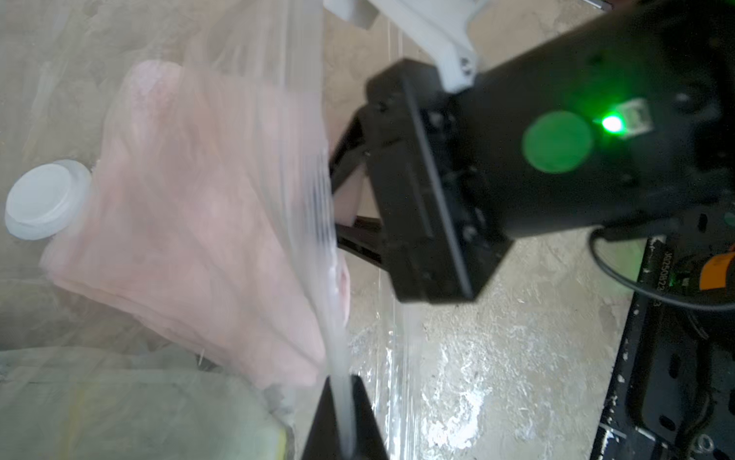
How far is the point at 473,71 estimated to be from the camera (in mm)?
110

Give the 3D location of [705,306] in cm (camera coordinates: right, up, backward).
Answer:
(21.8, -4.6, -23.1)

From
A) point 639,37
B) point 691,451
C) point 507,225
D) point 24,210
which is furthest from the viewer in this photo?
point 691,451

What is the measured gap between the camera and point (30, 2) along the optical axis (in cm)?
26.3

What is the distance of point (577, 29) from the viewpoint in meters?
0.092

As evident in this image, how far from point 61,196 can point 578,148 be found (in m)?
0.281

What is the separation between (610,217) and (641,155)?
1.8 centimetres

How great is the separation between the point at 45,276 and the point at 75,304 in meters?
0.029

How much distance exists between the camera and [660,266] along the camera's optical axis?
27.0 centimetres

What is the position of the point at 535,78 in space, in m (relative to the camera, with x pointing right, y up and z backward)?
(0.047, 0.041, -0.094)

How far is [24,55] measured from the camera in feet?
0.819

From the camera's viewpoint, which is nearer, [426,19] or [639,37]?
[639,37]

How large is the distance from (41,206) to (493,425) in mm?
324

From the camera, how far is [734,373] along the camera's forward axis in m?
0.246

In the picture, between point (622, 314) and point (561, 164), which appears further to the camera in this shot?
point (622, 314)

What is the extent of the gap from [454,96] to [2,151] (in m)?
0.329

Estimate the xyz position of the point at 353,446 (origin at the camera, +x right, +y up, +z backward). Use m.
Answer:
(-0.003, -0.042, -0.071)

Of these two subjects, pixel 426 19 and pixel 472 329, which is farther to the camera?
pixel 472 329

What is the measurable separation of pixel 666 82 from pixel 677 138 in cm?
1.2

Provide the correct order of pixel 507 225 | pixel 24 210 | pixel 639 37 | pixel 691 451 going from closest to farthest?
pixel 639 37 → pixel 507 225 → pixel 24 210 → pixel 691 451

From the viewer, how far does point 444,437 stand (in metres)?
0.222

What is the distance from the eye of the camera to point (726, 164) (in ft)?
0.262

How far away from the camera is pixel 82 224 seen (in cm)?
20.2
